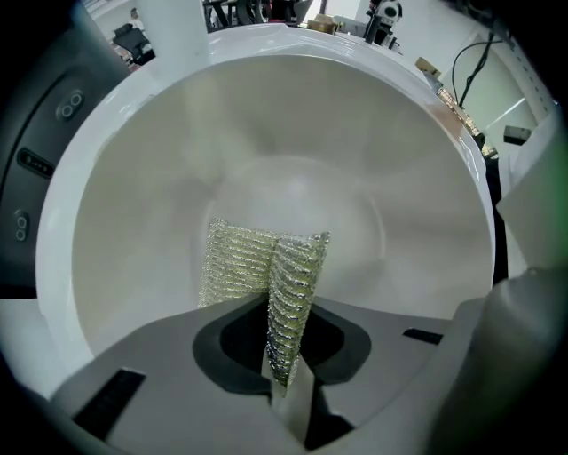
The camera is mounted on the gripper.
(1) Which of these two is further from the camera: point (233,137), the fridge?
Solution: I don't see the fridge anywhere in the frame.
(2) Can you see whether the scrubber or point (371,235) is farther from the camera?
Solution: point (371,235)
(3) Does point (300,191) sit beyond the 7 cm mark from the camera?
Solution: yes
